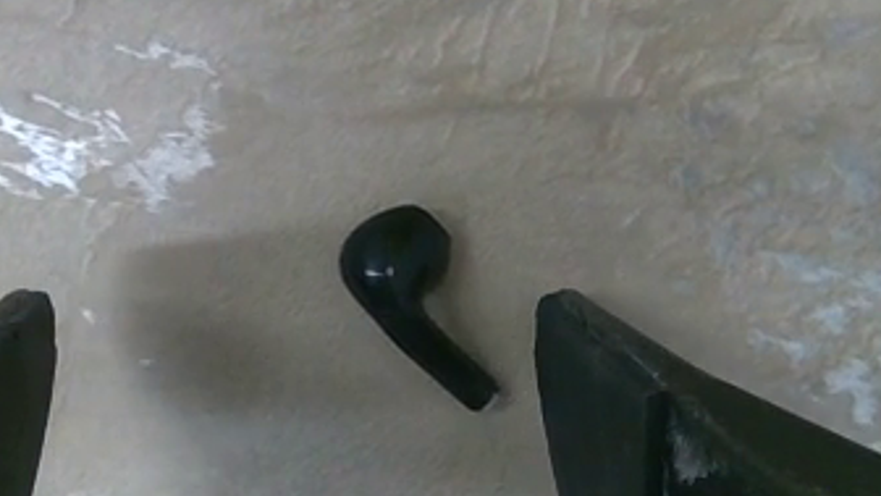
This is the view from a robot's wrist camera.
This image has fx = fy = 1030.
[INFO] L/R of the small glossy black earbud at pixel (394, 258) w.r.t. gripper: Right.
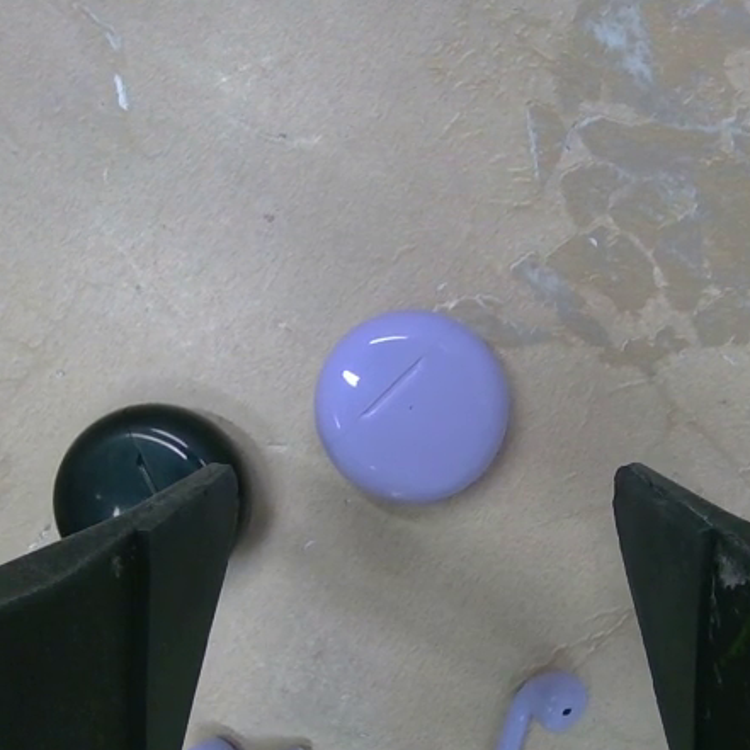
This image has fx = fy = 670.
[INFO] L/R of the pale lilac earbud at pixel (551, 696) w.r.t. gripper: Right.
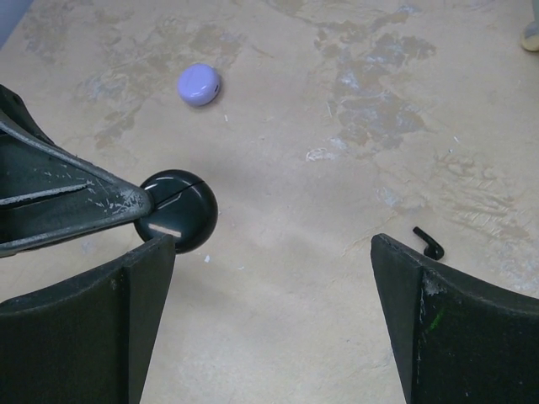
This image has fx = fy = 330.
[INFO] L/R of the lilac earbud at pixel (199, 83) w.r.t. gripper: Left.
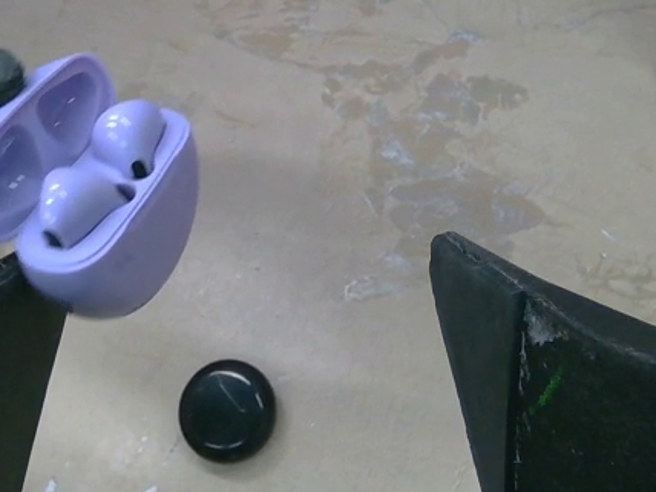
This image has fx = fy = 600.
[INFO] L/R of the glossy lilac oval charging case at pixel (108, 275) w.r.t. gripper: Left.
